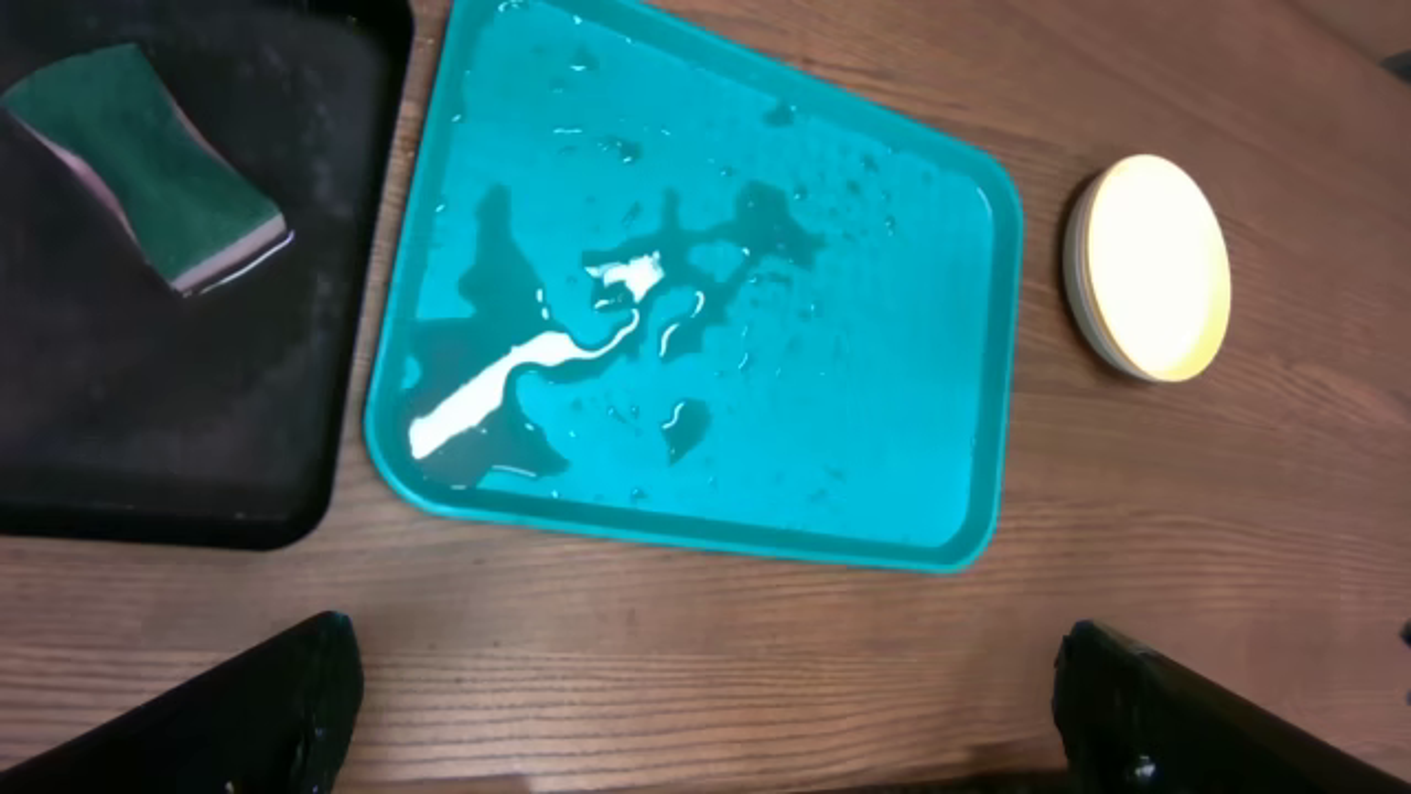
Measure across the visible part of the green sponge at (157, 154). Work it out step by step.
True size ≈ 4.7 cm
Edge pixels: (107, 202), (191, 124)
Size in pixels = sqrt((191 - 107)^2 + (202 - 124)^2) = 115 px
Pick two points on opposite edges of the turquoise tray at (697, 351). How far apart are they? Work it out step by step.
True size ≈ 30.2 cm
Edge pixels: (671, 543), (737, 47)
Size in pixels = sqrt((737 - 671)^2 + (543 - 47)^2) = 500 px
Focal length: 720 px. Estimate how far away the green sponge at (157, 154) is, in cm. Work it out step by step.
Distance from the camera = focal length * true size / size in pixels = 720 * 4.7 / 115 = 29.4 cm
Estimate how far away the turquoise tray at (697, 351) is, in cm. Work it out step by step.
Distance from the camera = focal length * true size / size in pixels = 720 * 30.2 / 500 = 43.5 cm
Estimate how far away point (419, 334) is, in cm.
36.5
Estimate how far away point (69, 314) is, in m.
0.30
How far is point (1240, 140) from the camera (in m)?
0.68
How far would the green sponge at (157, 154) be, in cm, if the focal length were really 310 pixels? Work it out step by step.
Distance from the camera = focal length * true size / size in pixels = 310 * 4.7 / 115 = 12.7 cm
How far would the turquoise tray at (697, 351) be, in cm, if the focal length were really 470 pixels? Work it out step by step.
Distance from the camera = focal length * true size / size in pixels = 470 * 30.2 / 500 = 28.4 cm
